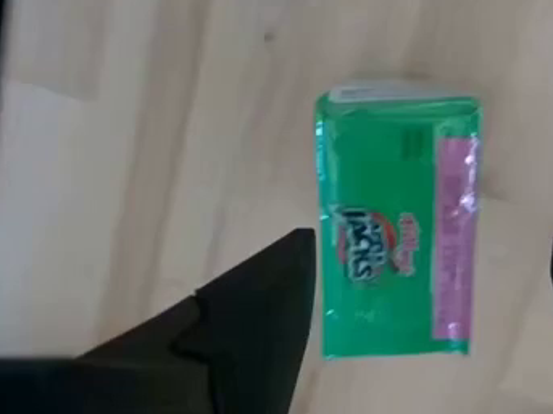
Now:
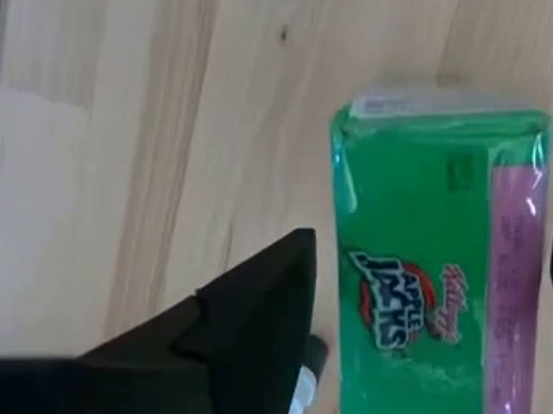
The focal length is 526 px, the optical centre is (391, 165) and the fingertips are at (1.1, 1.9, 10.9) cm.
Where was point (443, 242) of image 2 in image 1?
[400, 196]
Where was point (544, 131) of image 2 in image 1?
[476, 111]
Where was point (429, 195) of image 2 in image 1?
[389, 161]
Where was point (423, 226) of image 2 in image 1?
[385, 184]
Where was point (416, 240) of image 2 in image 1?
[380, 195]
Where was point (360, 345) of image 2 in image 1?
[337, 278]
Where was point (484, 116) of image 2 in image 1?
[432, 101]
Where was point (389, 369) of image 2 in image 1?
[359, 297]
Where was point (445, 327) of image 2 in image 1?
[402, 263]
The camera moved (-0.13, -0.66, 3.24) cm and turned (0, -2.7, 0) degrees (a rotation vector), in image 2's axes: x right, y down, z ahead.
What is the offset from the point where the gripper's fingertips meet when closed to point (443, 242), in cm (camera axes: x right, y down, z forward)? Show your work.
Match in image 1: (400, 196)
Lens distortion: small
Corrected for the turn = (400, 196) rotated by (0, 2.7, 0) degrees = (425, 196)
Parallax in y = 196 - 242 = -46 px
Pixels from centre = 196 - 165 = 31 px
Depth = (focal length × move down - pixels from centre × move ahead) / parallax = (526 × (-0.66) - 31 × 3.24) / (-46) = (-347.16 - 100.44) / (-46) = -447.6 / (-46) = 9.7 cm
Right of the camera = (x - centre x) × depth / focal length = (443 - 391) × 9.7 / 526 = 1.0 cm
Down from the camera = (y - centre y) × depth / focal length = (242 - 165) × 9.7 / 526 = 1.4 cm
From the fingertips = (right, down, depth) - fingertips = (1.0, 1.4, 9.7) - (1.1, 1.9, 10.9) = (-0.1, -0.5, -1.2) cm
Would the fingertips close on that exact spot? yes
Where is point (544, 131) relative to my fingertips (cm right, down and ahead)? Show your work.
Match in image 1: (476, 111)
Lens distortion: small
Corrected for the turn = (476, 111) rotated by (0, 2.7, 0) degrees = (502, 111)
Parallax in x = 502 - 544 = -42 px
Pixels from centre = 502 - 391 = 111 px
Depth = (focal length × move right - pixels from centre × move ahead) / parallax = (526 × (-0.13) - 111 × 3.24) / (-42) = (-68.38 - 359.64) / (-42) = -428.02 / (-42) = 10.2 cm
Right of the camera = (x - centre x) × depth / focal length = (544 - 391) × 10.2 / 526 = 3.0 cm
Down from the camera = (y - centre y) × depth / focal length = (131 - 165) × 10.2 / 526 = -0.7 cm
From the fingertips = (right, down, depth) - fingertips = (3.0, -0.7, 10.2) - (1.1, 1.9, 10.9) = (1.9, -2.6, -0.7) cm
Would the fingertips close on that exact spot? no
